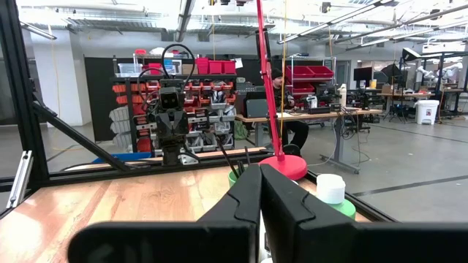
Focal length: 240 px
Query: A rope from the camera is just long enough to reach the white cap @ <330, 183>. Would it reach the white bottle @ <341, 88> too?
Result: No
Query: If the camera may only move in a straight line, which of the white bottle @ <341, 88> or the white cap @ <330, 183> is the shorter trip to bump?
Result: The white cap
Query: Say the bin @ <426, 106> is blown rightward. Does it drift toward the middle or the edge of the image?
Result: The edge
